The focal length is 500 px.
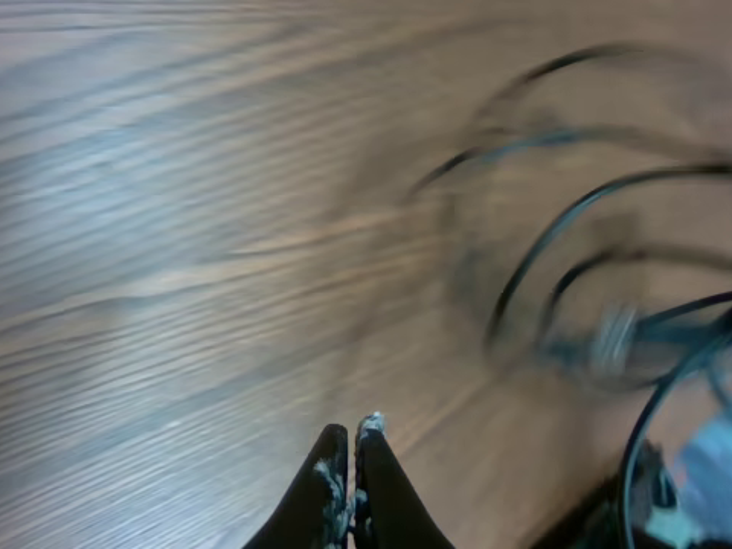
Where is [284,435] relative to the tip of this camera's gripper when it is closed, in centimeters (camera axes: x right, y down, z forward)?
(-5.0, 6.9, 22.1)

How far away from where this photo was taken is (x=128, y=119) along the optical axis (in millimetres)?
246

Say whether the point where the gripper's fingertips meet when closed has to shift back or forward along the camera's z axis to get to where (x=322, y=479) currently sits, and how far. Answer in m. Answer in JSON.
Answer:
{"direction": "back", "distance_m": 0.025}

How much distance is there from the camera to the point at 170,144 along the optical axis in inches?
10.16

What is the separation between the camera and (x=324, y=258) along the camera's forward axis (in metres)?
0.32

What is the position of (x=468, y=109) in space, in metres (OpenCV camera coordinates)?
(0.078, -0.126, 0.378)

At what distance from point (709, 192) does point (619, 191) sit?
215 mm

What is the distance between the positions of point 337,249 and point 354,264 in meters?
0.02

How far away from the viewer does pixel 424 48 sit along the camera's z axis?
348 millimetres

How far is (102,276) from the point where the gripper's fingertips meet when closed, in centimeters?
20.2

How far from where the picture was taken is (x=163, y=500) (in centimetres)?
27.5

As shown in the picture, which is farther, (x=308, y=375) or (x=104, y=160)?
(x=308, y=375)

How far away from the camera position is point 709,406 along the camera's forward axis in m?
0.71

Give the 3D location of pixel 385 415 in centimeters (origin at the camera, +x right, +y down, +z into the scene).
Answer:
(1.4, 10.3, 36.3)

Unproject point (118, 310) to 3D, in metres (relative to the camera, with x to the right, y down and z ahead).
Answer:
(-0.127, 0.018, 0.252)

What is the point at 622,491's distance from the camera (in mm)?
540

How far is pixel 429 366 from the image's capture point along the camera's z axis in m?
0.38

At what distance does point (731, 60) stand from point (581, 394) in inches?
18.83

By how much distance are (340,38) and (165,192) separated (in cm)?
14.7

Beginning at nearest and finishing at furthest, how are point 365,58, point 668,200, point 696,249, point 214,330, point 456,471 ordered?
point 214,330 → point 365,58 → point 456,471 → point 668,200 → point 696,249

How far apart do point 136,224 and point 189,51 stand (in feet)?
0.32

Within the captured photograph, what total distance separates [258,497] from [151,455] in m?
0.08

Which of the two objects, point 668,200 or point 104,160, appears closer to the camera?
point 104,160

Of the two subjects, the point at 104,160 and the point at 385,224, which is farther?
the point at 385,224

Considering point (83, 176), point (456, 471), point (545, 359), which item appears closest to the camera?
point (83, 176)

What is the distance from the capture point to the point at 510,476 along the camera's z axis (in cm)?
45.7

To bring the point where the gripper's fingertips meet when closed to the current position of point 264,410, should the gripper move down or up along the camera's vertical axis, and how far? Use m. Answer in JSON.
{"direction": "down", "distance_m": 0.051}
